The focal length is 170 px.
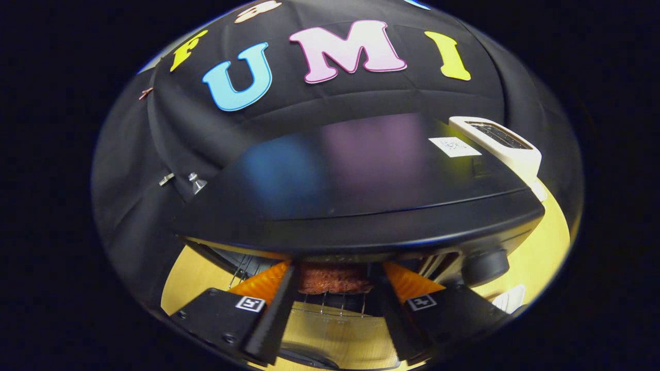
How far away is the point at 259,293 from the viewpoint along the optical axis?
0.080 m

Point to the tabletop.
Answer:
[541,257]

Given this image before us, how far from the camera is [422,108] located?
1.561ft

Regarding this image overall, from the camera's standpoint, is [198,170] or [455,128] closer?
[455,128]

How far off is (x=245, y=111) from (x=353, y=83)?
16.61 inches

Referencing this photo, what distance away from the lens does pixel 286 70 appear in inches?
16.61

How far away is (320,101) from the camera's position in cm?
50.3

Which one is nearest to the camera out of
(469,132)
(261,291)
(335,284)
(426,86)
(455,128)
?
(261,291)

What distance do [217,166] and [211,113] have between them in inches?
11.44

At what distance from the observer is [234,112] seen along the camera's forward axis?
1.695 ft

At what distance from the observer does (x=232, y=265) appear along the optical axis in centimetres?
19.8

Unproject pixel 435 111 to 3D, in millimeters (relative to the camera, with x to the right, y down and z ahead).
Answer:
(371, -342, 472)

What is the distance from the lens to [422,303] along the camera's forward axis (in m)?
0.057

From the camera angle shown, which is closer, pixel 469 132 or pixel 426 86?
pixel 469 132

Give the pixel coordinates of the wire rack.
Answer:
(330, 304)

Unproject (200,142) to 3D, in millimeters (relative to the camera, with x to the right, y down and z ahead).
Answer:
(-610, -261, 556)

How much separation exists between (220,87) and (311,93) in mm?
398

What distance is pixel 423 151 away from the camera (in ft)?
0.322

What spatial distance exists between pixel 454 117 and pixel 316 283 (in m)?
0.407
